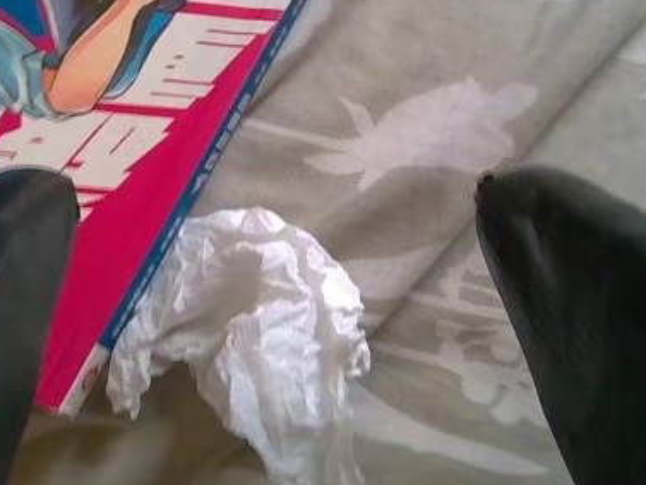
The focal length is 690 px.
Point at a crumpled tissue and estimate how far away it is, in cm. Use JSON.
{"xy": [251, 348], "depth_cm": 16.8}
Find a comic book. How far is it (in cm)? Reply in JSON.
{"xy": [35, 31], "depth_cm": 17.2}
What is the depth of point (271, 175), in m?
0.18
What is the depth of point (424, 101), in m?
0.19
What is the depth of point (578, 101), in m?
0.20
